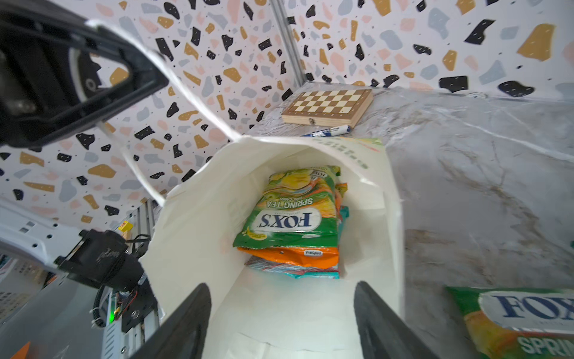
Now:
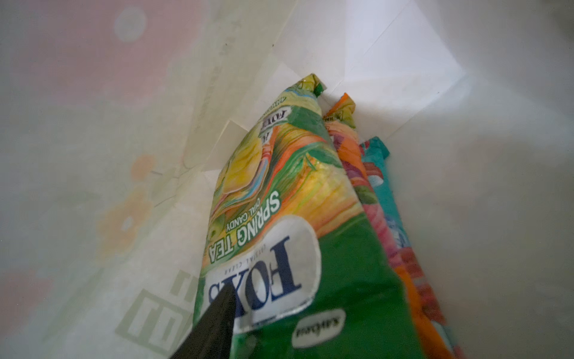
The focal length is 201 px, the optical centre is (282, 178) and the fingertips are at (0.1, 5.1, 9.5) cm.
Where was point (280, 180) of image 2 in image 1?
[315, 196]
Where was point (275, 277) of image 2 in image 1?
[301, 221]
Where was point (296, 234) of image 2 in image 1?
[314, 213]
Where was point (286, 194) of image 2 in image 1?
[315, 201]
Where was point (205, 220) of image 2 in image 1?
[261, 188]
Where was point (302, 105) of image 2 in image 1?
[330, 176]
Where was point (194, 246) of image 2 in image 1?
[254, 195]
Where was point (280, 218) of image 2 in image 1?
[309, 207]
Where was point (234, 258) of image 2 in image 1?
[280, 210]
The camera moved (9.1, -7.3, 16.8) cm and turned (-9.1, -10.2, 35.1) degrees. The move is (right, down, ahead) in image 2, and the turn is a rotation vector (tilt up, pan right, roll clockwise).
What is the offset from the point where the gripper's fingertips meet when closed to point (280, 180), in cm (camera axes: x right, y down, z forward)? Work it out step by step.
Same point in image 1: (315, 196)
Lens distortion: small
Corrected for the turn = (315, 196) rotated by (9.1, 10.2, -35.1) degrees = (346, 131)
Disparity in x = 346 − 280 = 66 px
Pixels from centre = 346 − 282 = 64 px
Depth = (focal length × move right − pixels from centre × move ahead) / disparity = (201 × 9.1 − 64 × 16.8) / 66 = (1829.1 − 1075.2) / 66 = 753.9 / 66 = 11.4 cm
Right of the camera = (x − centre x) × depth / focal length = (280 − 282) × 11.4 / 201 = -0.1 cm
Down from the camera = (y − centre y) × depth / focal length = (180 − 178) × 11.4 / 201 = 0.1 cm
From the fingertips = (right, down, depth) − fingertips = (-0.1, 0.1, 11.4) − (0.1, 5.1, 9.5) = (-0.2, -5.0, 1.9) cm
Would closing now pinch that exact spot? no
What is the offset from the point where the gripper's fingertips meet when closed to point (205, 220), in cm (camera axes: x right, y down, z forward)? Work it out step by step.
Same point in image 1: (261, 188)
Lens distortion: small
Corrected for the turn = (261, 188) rotated by (9.1, 10.2, -35.1) degrees = (295, 157)
Disparity in x = 295 − 205 = 90 px
Pixels from centre = 295 − 282 = 13 px
Depth = (focal length × move right − pixels from centre × move ahead) / disparity = (201 × 9.1 − 13 × 16.8) / 90 = (1829.1 − 218.4) / 90 = 1610.7 / 90 = 17.9 cm
Right of the camera ≈ -6.9 cm
Down from the camera ≈ 3.5 cm
From the fingertips = (right, down, depth) − fingertips = (-6.9, 3.5, 17.9) − (0.1, 5.1, 9.5) = (-7.0, -1.6, 8.4) cm
Would closing now pinch that exact spot? no
